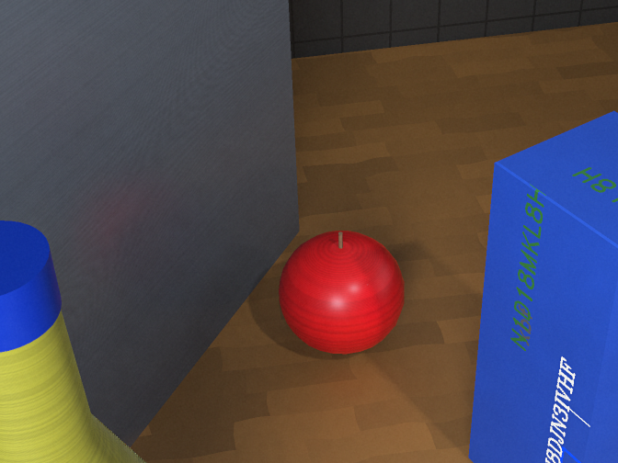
Which lies at a shorter distance from the camera: the spot at column 297, row 229 or the spot at column 149, row 434?
the spot at column 149, row 434

How much more remote from the camera is the spot at column 306, row 110 than the spot at column 158, row 374? Give it in inches.
10.3 inches

Find the depth of the spot at column 236, row 213. Give it in inches.
25.7 inches

Would you say the spot at column 176, row 282 or the spot at column 602, row 399 is farther from the camera?
the spot at column 176, row 282

What is the Euclidean distance between the spot at column 236, row 213 and the spot at column 158, row 374? Give it in inches.
4.3 inches

